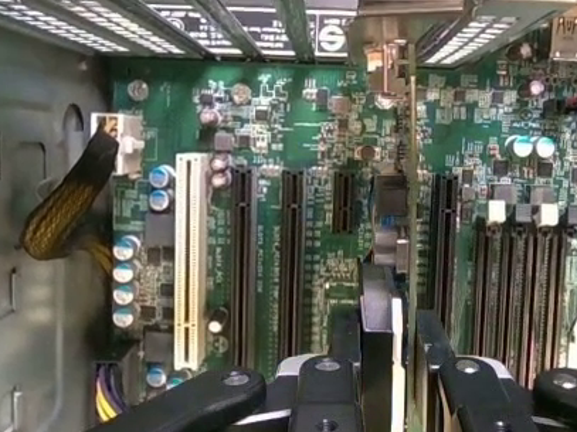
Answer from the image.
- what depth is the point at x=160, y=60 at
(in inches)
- 9.0 inches.
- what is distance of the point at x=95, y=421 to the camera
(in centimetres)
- 24.9 centimetres.
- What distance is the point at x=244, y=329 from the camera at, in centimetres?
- 23.3 centimetres.
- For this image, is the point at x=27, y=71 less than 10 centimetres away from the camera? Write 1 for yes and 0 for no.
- 0
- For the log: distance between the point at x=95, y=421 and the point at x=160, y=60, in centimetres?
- 15.4 centimetres.
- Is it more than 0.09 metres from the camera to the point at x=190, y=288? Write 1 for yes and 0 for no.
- 1
